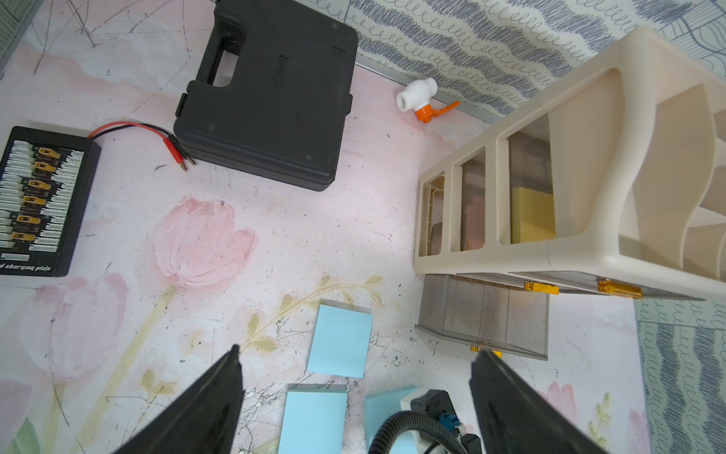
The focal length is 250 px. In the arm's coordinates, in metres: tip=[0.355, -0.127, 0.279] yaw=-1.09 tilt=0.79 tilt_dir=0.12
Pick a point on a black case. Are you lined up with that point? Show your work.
Black case: at (263, 126)
Going straight down, the gripper lands at: (292, 314)
Error right in the picture ≈ -0.052 m
Error up in the picture ≈ 0.204 m
Picture right, in the arm's axes = (cos(yaw), sin(yaw)) = (cos(-1.09), sin(-1.09)) = (0.462, -0.887)
Picture up, in the arm's axes = (-sin(yaw), cos(yaw)) = (0.887, 0.462)
Move = error right · picture right + error up · picture up = -0.052 · (0.462, -0.887) + 0.204 · (0.887, 0.462) = (0.157, 0.140) m
New position = tip + move = (0.355, -0.127) + (0.157, 0.140) = (0.512, 0.013) m
Distance to move = √(0.157² + 0.140²) = 0.210 m
Lined up (within 0.02 m)? 0.210 ≥ 0.02, so no
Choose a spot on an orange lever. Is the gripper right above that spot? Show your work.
Orange lever: at (427, 112)
Going straight down, the gripper lands at: (292, 314)
Error right in the picture ≈ 0.208 m
Error up in the picture ≈ 0.310 m
Picture right, in the arm's axes = (cos(yaw), sin(yaw)) = (cos(-1.09), sin(-1.09)) = (0.462, -0.887)
Picture up, in the arm's axes = (-sin(yaw), cos(yaw)) = (0.887, 0.462)
Move = error right · picture right + error up · picture up = 0.208 · (0.462, -0.887) + 0.310 · (0.887, 0.462) = (0.371, -0.041) m
New position = tip + move = (0.355, -0.127) + (0.371, -0.041) = (0.726, -0.168) m
Distance to move = √(0.371² + (-0.041)²) = 0.373 m
Lined up (within 0.02 m)? 0.373 ≥ 0.02, so no
